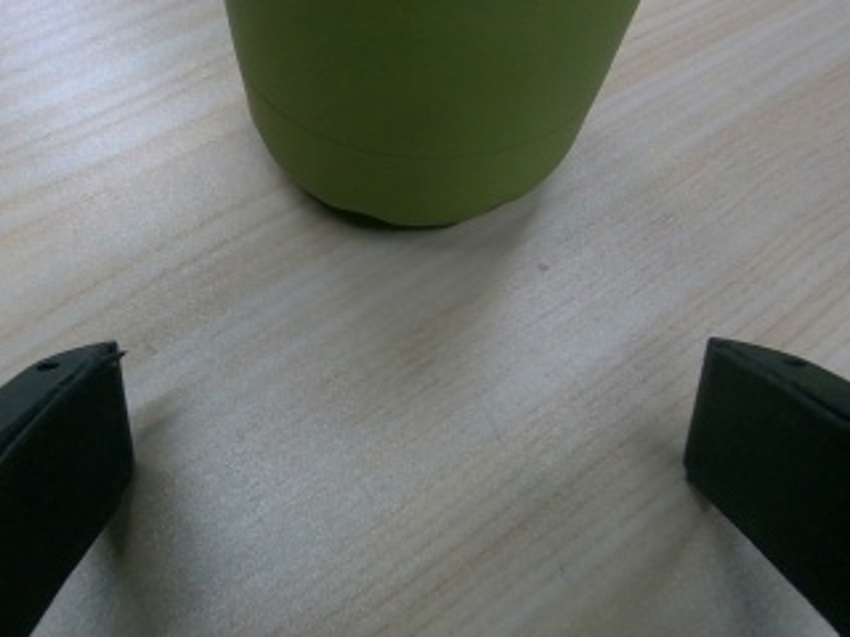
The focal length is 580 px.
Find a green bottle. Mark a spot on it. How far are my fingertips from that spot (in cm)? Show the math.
Where the fingertips would meet: at (410, 356), depth ≈ 11.4 cm
Green bottle: at (421, 99), depth ≈ 8.5 cm
Forward = object depth - fingertip depth = 8.5 - 11.4 = -2.9 cm
Right of the fingertips ≈ -0.1 cm
Down from the fingertips ≈ -4.0 cm
Distance = √(forward² + right² + down²) = √((-2.9)² + (-0.1)² + (-4.0)²) = 4.9 cm
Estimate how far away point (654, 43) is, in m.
0.147
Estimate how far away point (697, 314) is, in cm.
11.1
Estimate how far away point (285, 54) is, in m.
0.088
